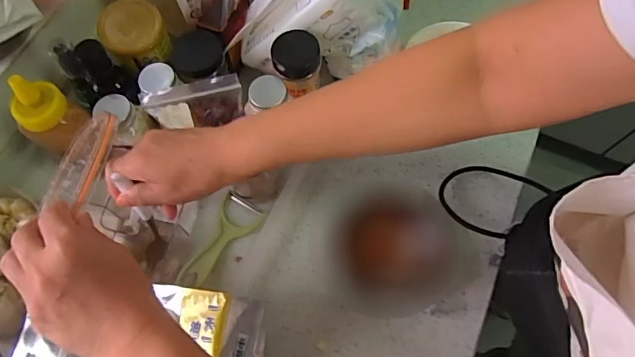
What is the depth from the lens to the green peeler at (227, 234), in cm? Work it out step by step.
Edge pixels: (247, 205), (198, 288)
True size across the line of sight ≈ 11.3 cm
Size in the image = sqrt((247 - 198)^2 + (288 - 205)^2) = 96 px
Focal length ≈ 460 px
Depth = focal length * true size / size in the image = 460 * 11.3 / 96 = 54.1 cm
